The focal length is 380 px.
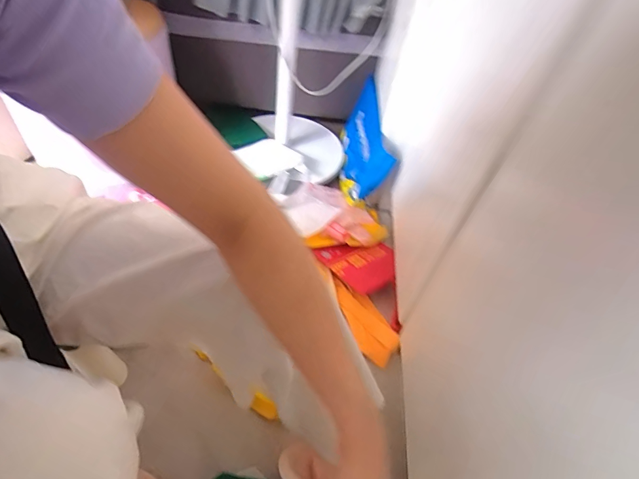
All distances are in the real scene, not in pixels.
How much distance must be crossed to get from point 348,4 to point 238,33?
27.1 centimetres

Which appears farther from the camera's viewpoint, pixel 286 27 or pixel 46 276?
pixel 286 27

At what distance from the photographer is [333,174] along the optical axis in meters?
1.057

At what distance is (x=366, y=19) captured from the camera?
0.936 m

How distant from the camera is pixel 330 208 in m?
0.899

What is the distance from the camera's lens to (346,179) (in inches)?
39.55

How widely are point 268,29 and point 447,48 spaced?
1.556ft

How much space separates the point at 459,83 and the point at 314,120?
0.415 meters

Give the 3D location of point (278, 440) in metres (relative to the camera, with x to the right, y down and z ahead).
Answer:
(-0.069, 0.332, 0.598)

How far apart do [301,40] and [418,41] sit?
36.2cm

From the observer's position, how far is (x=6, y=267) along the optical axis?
0.327 meters

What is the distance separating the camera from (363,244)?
2.804 ft

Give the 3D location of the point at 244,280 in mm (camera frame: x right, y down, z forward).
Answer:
(-59, 33, 291)

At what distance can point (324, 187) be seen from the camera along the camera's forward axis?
3.258 feet

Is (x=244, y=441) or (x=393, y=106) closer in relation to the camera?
(x=244, y=441)

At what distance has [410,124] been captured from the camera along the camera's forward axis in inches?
55.54

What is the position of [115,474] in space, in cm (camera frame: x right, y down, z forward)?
(-11.5, 13.2, 19.5)

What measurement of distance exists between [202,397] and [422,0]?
1051 mm

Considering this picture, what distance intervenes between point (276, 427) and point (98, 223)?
432 millimetres

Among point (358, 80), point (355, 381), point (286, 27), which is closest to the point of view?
point (355, 381)

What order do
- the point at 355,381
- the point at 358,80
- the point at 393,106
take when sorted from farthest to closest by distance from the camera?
the point at 393,106
the point at 358,80
the point at 355,381

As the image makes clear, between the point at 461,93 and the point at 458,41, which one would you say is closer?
the point at 458,41

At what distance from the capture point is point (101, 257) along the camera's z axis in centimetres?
37.3
